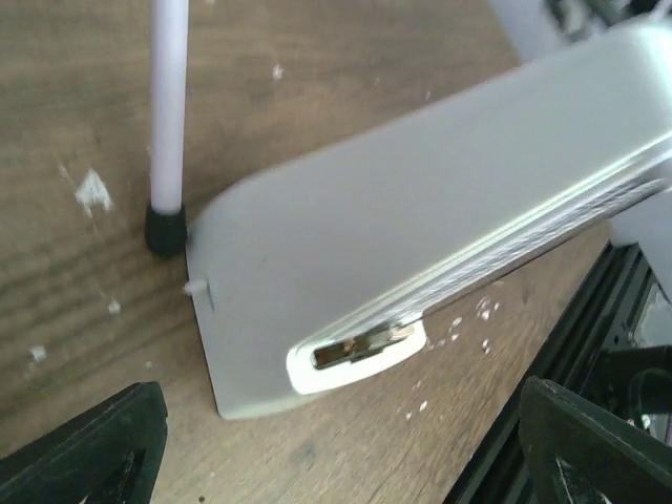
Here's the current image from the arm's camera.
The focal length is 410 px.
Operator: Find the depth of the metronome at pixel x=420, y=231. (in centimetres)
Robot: about 11.4 centimetres
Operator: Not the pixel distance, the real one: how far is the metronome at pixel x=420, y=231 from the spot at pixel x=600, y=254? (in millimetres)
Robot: about 537 millimetres
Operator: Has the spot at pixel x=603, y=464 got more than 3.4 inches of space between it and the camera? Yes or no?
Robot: no
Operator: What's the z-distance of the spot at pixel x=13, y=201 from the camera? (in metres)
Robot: about 0.177 metres
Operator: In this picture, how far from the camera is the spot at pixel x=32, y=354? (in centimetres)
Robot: about 16.4 centimetres
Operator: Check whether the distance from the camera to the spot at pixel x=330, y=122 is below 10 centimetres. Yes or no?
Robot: no
